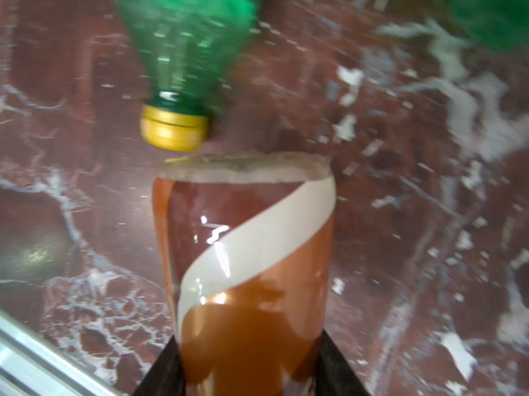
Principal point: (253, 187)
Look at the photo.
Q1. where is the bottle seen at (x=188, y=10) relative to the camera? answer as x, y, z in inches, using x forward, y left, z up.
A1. [3.6, 0.8, 2.4]

